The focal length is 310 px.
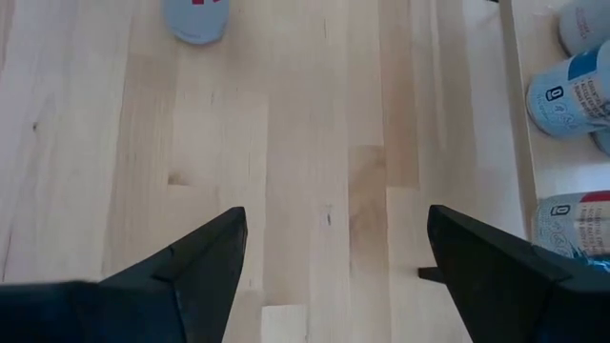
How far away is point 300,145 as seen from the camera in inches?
13.39

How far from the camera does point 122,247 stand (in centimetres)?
27.4

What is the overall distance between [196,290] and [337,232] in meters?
0.276

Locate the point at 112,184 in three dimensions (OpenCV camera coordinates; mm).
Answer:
(-173, 12, 279)

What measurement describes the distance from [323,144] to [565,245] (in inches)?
8.83

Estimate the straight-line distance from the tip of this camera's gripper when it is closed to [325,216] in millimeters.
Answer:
229

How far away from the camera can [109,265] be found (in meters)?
0.268

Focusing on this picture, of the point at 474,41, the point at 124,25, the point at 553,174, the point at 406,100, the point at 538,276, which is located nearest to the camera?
the point at 538,276

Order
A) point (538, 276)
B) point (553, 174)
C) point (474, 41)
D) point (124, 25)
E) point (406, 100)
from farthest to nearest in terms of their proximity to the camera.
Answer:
point (474, 41) → point (406, 100) → point (124, 25) → point (553, 174) → point (538, 276)

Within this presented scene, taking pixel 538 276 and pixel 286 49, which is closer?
pixel 538 276

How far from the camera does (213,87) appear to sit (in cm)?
32.2

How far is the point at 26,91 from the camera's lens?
10.65 inches

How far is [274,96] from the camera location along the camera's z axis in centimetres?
34.0

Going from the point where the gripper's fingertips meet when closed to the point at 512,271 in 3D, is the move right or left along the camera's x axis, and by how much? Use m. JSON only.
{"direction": "right", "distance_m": 0.035}

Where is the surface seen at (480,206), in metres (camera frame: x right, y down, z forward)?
(0.229, 0.045, 0.401)

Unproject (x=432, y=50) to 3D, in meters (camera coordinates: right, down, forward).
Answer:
(0.174, -0.166, 0.420)

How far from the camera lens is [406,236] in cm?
36.1

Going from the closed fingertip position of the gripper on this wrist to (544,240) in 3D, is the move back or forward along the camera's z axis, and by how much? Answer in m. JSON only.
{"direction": "forward", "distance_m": 0.105}

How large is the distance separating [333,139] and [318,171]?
4.1 cm

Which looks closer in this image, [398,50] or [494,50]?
[398,50]

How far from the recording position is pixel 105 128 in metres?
0.285

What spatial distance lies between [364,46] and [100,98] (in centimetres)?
29.7

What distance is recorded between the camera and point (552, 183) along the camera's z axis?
0.794 feet

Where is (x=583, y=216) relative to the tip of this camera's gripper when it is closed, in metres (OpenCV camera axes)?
(0.165, 0.010, 0.084)

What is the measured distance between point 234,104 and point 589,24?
1.041 feet

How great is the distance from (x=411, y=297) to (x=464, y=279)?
0.298 metres

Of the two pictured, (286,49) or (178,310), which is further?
(286,49)
